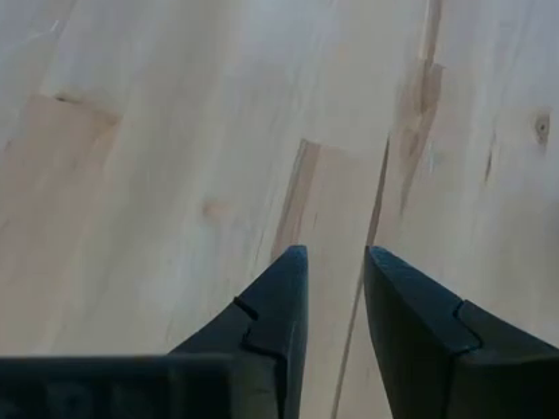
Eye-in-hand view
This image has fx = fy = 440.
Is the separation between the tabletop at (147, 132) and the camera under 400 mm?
Yes

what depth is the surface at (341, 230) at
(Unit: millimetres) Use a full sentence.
From where the picture was taken, the surface at (341, 230) is about 212 mm away.

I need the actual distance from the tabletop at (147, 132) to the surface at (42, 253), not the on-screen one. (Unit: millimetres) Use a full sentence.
The Euclidean distance from the tabletop at (147, 132) to the surface at (42, 253) measures 72 mm.

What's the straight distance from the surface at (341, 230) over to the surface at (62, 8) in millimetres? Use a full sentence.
The real-world distance between the surface at (341, 230) and the surface at (62, 8) is approximately 182 mm.

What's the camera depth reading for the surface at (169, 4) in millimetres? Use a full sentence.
The distance between the camera and the surface at (169, 4) comes out to 231 mm.

